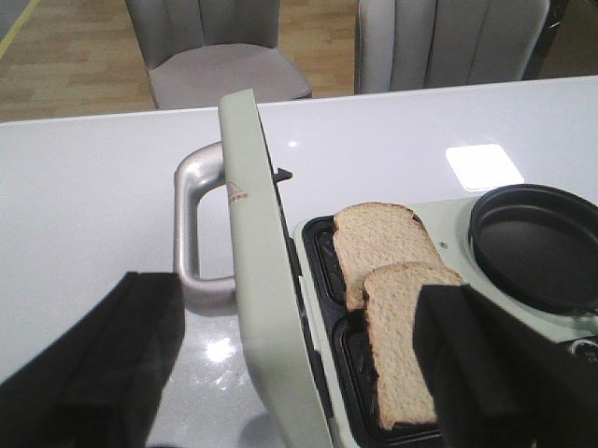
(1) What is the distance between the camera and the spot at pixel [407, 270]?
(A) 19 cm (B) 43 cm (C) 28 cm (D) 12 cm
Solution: (B) 43 cm
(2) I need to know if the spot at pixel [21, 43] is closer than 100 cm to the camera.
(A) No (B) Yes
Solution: (A) No
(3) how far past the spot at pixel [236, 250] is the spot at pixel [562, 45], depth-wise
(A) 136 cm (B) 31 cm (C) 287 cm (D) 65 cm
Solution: (A) 136 cm
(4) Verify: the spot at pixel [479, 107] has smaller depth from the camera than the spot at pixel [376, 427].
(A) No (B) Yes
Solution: (A) No
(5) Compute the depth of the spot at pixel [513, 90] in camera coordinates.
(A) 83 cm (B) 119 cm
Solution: (A) 83 cm
